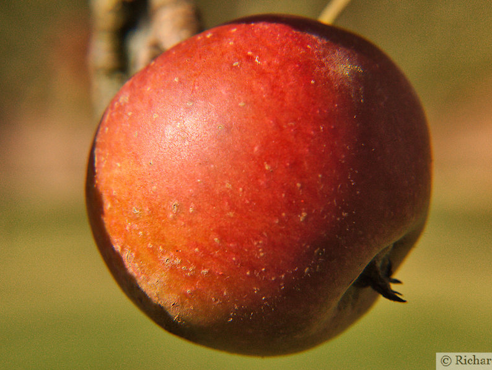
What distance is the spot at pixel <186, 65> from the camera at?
I'd estimate 10.1 cm.
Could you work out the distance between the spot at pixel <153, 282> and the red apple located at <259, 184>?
approx 3.0 cm
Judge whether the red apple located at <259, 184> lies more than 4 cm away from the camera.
yes
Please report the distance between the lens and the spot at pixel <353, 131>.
I'd say 9.8 cm.
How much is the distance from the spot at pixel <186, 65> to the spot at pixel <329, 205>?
Straight line: 3.9 cm.
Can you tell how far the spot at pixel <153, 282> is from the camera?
Approximately 10.3 cm.
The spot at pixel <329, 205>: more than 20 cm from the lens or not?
no
